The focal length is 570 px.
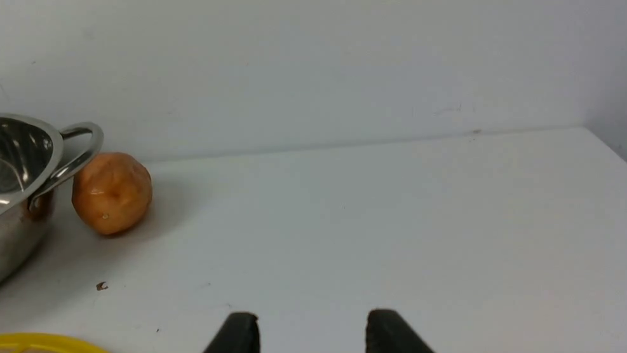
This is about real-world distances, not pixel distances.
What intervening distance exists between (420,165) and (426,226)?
0.104 m

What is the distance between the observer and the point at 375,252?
1.328 feet

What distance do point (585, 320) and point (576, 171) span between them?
191 mm

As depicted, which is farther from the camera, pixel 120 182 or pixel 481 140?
pixel 481 140

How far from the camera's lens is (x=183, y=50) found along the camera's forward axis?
530mm

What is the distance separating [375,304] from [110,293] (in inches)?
7.02

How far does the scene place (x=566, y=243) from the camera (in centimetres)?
40.1

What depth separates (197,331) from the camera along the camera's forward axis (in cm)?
34.3

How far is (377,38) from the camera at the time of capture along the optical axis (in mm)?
527

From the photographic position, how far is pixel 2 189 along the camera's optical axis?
51.0 centimetres

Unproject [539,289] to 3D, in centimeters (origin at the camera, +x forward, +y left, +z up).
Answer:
(36.0, -13.8, -7.0)

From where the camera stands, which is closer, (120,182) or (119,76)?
(120,182)

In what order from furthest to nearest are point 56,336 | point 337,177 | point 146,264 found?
1. point 337,177
2. point 146,264
3. point 56,336

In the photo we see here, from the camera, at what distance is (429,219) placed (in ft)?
1.443

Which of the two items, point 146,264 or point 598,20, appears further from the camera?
point 598,20

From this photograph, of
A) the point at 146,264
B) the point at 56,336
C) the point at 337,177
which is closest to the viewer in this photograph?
the point at 56,336

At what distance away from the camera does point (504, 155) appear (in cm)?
52.8

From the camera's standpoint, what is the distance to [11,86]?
1.787 feet

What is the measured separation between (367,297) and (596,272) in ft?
0.474

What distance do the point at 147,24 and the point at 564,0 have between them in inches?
14.32

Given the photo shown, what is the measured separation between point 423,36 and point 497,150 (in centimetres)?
12.3

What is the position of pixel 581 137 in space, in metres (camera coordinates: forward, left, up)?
(0.550, -0.246, 0.035)

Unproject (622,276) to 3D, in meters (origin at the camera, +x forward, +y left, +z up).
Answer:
(0.367, -0.191, -0.062)
